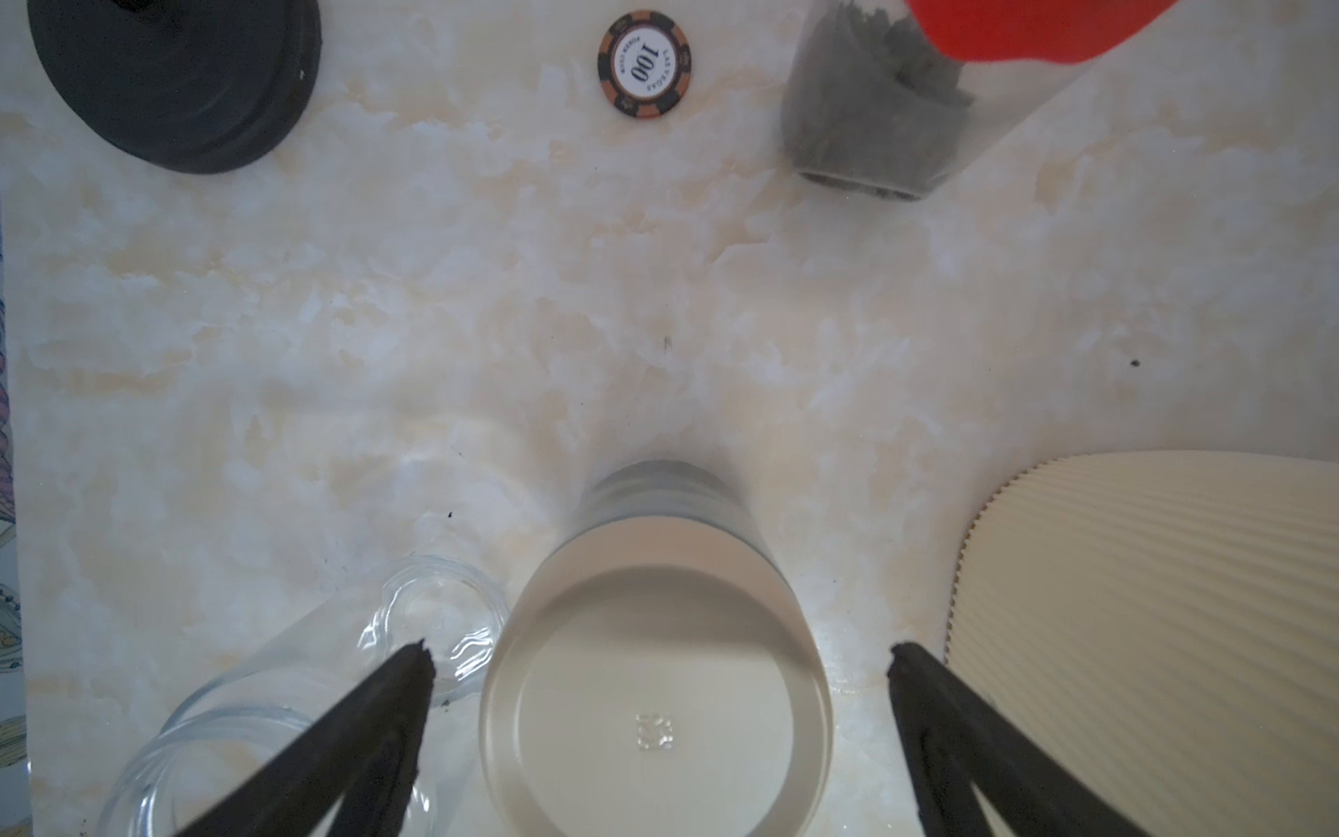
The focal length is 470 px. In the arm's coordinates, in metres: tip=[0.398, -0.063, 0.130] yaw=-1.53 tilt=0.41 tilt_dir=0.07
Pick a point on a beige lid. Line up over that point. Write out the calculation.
Beige lid: pixel (656, 718)
Going straight down, the gripper lands at: (664, 653)
Offset right in the image ≈ -0.003 m
Offset up in the image ≈ -0.014 m
Image right, in the arm's axes = (cos(yaw), sin(yaw)) = (cos(-1.53), sin(-1.53)) = (0.041, -0.999)
Image up, in the arm's axes = (-sin(yaw), cos(yaw)) = (0.999, 0.041)
Move = offset right · image right + offset up · image up = -0.003 · (0.041, -0.999) + (-0.014) · (0.999, 0.041) = (-0.014, 0.002) m
Goal = tip + move = (0.398, -0.063) + (-0.014, 0.002) = (0.384, -0.061) m
Length of the move = √((-0.014)² + 0.002²) = 0.014 m
Lined up to begin with (within 0.02 m)? 0.014 < 0.02, so yes
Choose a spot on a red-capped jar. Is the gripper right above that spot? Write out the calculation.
Red-capped jar: pixel (876, 109)
Going straight down, the gripper lands at: (664, 653)
Offset right in the image ≈ 0.058 m
Offset up in the image ≈ 0.125 m
Image right, in the arm's axes = (cos(yaw), sin(yaw)) = (cos(-1.53), sin(-1.53)) = (0.041, -0.999)
Image up, in the arm's axes = (-sin(yaw), cos(yaw)) = (0.999, 0.041)
Move = offset right · image right + offset up · image up = 0.058 · (0.041, -0.999) + 0.125 · (0.999, 0.041) = (0.127, -0.053) m
Goal = tip + move = (0.398, -0.063) + (0.127, -0.053) = (0.525, -0.116) m
Length of the move = √(0.127² + (-0.053)²) = 0.138 m
Lined up (within 0.02 m)? 0.138 ≥ 0.02, so no
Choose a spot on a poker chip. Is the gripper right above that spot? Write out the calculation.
Poker chip: pixel (643, 63)
Going straight down, the gripper lands at: (664, 653)
Offset right in the image ≈ -0.010 m
Offset up in the image ≈ 0.182 m
Image right, in the arm's axes = (cos(yaw), sin(yaw)) = (cos(-1.53), sin(-1.53)) = (0.041, -0.999)
Image up, in the arm's axes = (-sin(yaw), cos(yaw)) = (0.999, 0.041)
Move = offset right · image right + offset up · image up = -0.010 · (0.041, -0.999) + 0.182 · (0.999, 0.041) = (0.181, 0.017) m
Goal = tip + move = (0.398, -0.063) + (0.181, 0.017) = (0.579, -0.046) m
Length of the move = √(0.181² + 0.017²) = 0.182 m
Lined up (within 0.02 m)? 0.182 ≥ 0.02, so no
